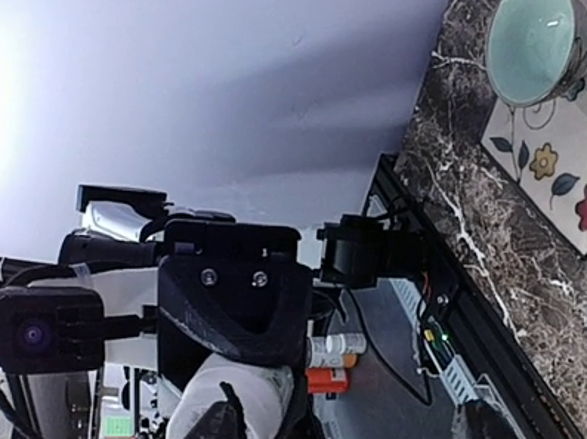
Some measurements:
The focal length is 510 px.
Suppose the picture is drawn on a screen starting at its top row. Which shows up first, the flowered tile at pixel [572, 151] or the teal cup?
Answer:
the teal cup
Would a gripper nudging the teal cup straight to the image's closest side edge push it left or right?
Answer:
right
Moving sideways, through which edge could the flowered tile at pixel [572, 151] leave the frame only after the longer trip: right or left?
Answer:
left
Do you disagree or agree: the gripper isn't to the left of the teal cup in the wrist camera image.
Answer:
disagree
